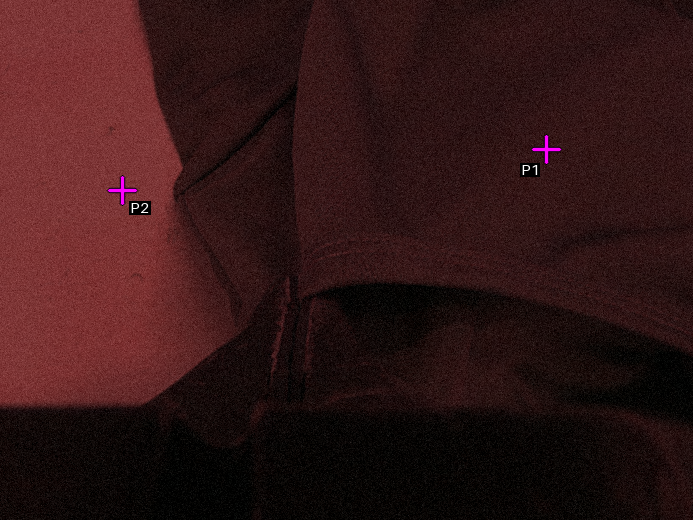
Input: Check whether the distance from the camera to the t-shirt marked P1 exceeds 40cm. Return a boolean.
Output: false
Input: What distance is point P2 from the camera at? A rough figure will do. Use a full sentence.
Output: The distance from the camera to point P2 is 24cm.
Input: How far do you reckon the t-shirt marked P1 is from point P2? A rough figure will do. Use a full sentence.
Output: In the real scene, the t-shirt marked P1 and point P2 are separated by 15cm, point to point.
